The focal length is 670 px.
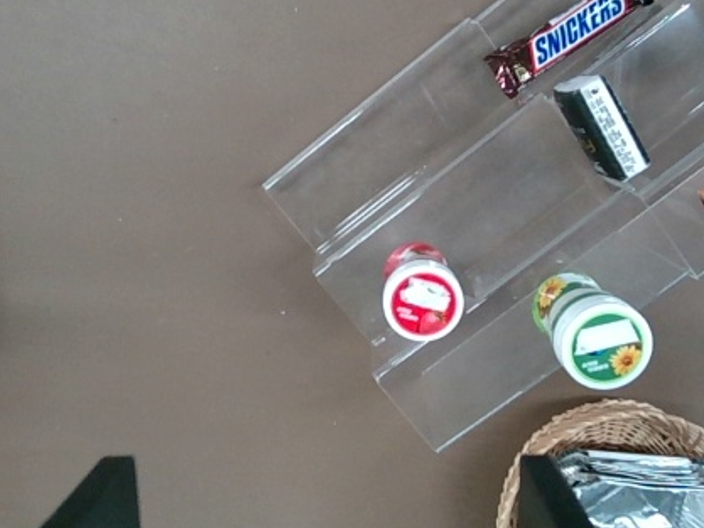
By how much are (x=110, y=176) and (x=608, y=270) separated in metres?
0.430

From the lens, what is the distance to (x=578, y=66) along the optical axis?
545 mm

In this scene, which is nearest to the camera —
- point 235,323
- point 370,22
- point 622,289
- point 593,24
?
point 593,24

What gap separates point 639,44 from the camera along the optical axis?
21.62 inches

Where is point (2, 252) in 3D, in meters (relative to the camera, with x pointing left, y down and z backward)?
(0.317, -0.011, -0.623)

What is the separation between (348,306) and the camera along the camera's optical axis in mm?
556

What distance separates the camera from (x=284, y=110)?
582 millimetres

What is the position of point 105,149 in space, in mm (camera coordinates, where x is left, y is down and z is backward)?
(217, -102, -595)

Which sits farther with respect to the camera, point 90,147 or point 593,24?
point 90,147

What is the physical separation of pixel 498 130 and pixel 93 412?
1.512 ft

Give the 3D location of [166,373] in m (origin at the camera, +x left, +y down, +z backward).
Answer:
(0.175, 0.103, -0.646)

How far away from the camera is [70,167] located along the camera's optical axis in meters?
0.601

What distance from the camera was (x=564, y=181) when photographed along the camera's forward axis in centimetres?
58.9

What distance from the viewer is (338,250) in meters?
0.585

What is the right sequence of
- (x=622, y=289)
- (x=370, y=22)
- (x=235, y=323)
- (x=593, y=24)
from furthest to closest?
(x=235, y=323)
(x=370, y=22)
(x=622, y=289)
(x=593, y=24)

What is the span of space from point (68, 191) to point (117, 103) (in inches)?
3.62

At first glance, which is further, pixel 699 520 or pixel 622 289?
pixel 699 520

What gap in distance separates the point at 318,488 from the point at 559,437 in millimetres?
237

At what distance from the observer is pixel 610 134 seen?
428mm

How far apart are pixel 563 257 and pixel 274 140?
26.8 cm

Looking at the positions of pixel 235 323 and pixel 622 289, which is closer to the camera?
pixel 622 289

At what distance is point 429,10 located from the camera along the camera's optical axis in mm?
556

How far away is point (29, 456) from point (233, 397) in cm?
20.9
